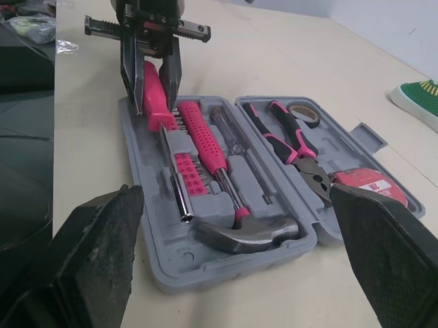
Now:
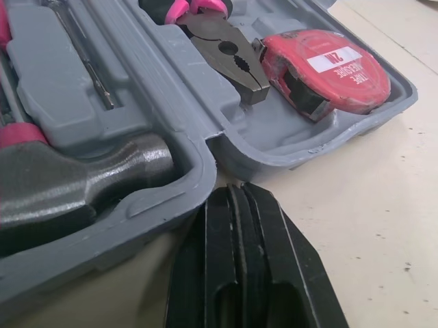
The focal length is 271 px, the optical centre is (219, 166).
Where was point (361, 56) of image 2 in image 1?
[390, 186]
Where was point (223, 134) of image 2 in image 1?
[318, 222]
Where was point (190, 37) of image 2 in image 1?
[299, 171]
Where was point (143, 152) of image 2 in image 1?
[289, 224]
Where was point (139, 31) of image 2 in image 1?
[278, 169]
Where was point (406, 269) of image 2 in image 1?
hidden
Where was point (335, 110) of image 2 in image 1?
hidden
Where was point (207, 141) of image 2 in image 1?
[312, 224]
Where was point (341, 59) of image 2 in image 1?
[378, 188]
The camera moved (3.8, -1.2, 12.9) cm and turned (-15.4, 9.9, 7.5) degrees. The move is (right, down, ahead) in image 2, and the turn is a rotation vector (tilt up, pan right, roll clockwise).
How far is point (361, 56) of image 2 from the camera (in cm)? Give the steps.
Same point in image 1: (390, 186)
Lens distortion: small
Without the rotation = (390, 186) rotated by (15.4, -9.9, -7.5) degrees = (330, 96)
Parallax in y = 96 - 56 = 40 px
Pixels from centre = 96 - 166 = -70 px
Depth = (focal length * move down - pixels from centre * move ahead) / parallax = (271 * (-1.2) - (-70) * 12.9) / 40 = (-325.2 - (-903)) / 40 = 577.8 / 40 = 14.4 cm
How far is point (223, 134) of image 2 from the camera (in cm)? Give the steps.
Same point in image 1: (318, 222)
Lens distortion: small
Without the rotation = (318, 222) rotated by (15.4, -9.9, -7.5) degrees = (268, 138)
Parallax in x = 268 - 223 = 45 px
Pixels from centre = 268 - 219 = 49 px
Depth = (focal length * move right - pixels from centre * move ahead) / parallax = (271 * 3.8 - 49 * 12.9) / 45 = (1029.8 - 632.1) / 45 = 397.7 / 45 = 8.8 cm
